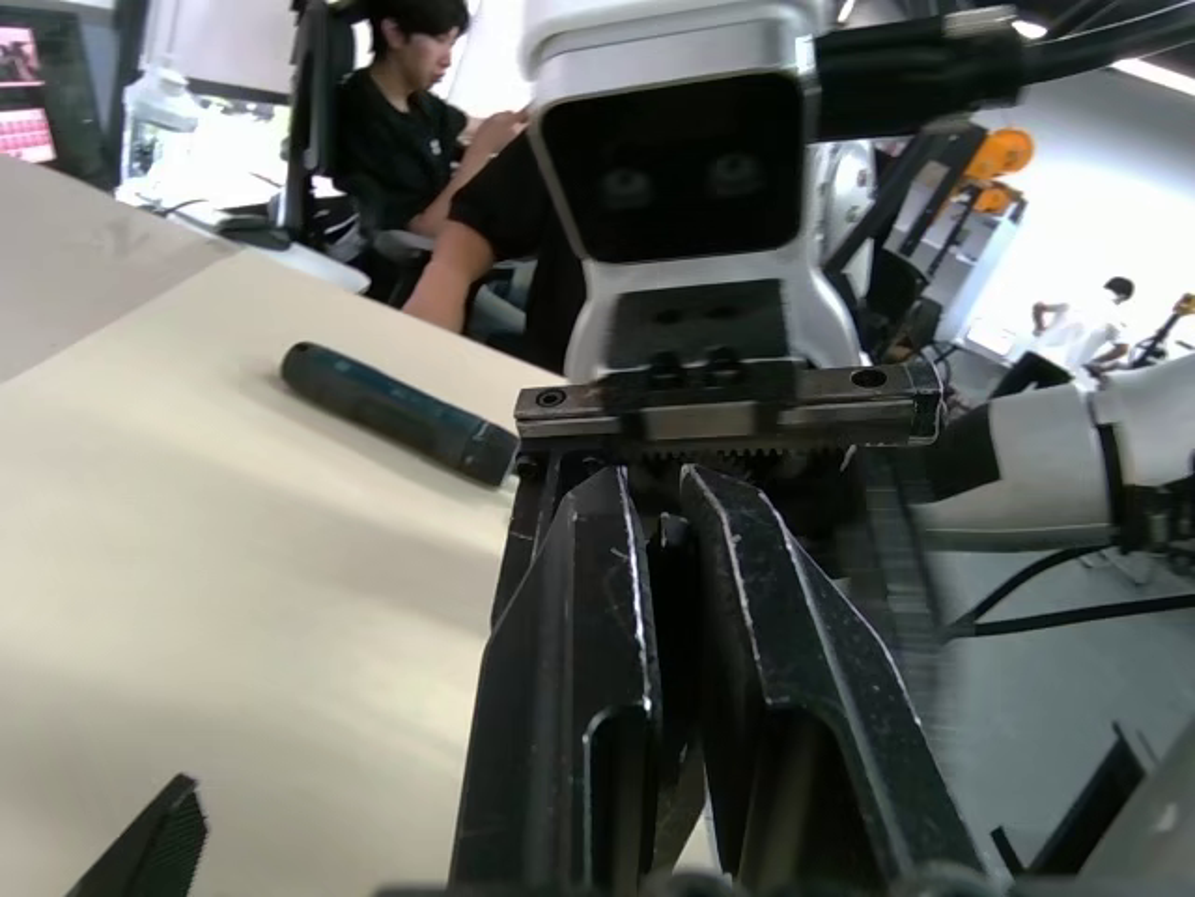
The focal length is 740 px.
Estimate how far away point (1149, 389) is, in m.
0.280
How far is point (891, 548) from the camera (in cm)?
12.8
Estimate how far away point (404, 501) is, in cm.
44.0
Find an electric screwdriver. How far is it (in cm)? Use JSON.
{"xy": [393, 412], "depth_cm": 47.8}
